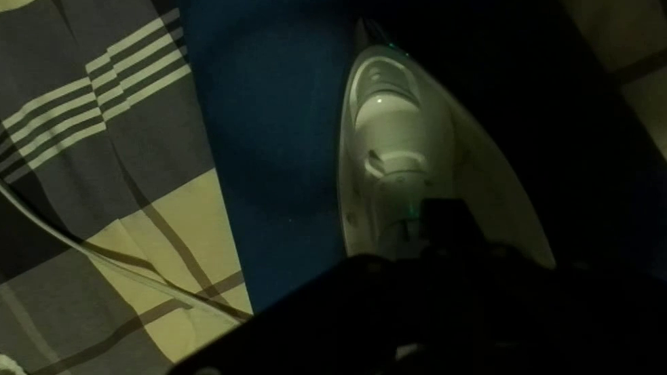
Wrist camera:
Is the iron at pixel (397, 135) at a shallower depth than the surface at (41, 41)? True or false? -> True.
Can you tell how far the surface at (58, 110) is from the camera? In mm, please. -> 348 mm.
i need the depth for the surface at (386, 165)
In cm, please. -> 19.7 cm.
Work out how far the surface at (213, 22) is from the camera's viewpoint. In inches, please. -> 11.6 in.
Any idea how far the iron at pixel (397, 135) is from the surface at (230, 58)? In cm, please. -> 14.1 cm.
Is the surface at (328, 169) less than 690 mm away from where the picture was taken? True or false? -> True.
